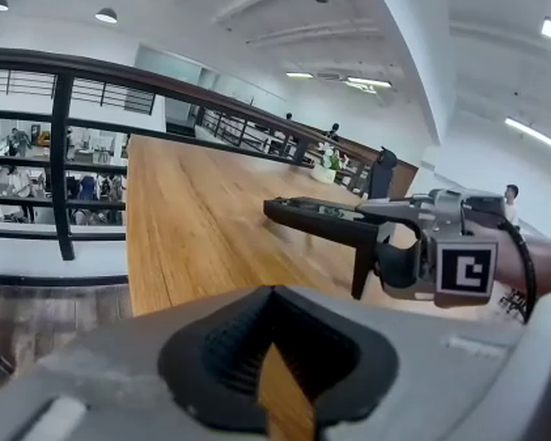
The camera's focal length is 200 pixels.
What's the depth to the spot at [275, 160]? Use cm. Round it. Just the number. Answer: 108
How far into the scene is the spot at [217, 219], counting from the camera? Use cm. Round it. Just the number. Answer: 35
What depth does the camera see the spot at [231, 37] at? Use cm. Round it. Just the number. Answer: 403
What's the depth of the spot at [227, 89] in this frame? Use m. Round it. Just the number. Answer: 4.89
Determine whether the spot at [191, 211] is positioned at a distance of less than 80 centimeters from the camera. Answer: yep
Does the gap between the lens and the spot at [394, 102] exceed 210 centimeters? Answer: yep
